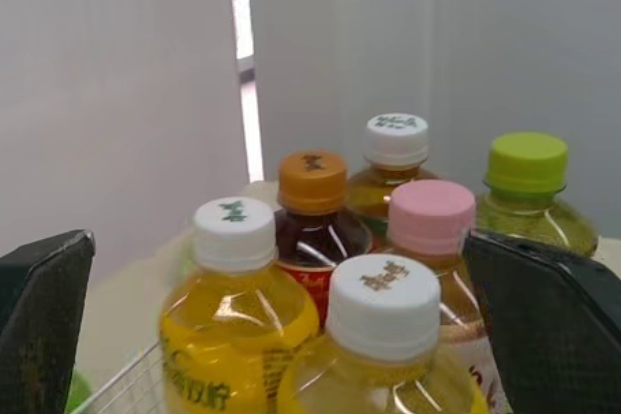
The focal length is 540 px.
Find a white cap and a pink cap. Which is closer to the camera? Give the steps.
White cap: pixel (384, 299), depth ≈ 14.7 cm
Pink cap: pixel (431, 213), depth ≈ 19.6 cm
Compare the depths: 14.7 < 19.6
Closer to the camera: white cap
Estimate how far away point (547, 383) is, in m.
0.075
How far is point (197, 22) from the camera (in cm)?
88.3
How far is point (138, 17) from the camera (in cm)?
79.6
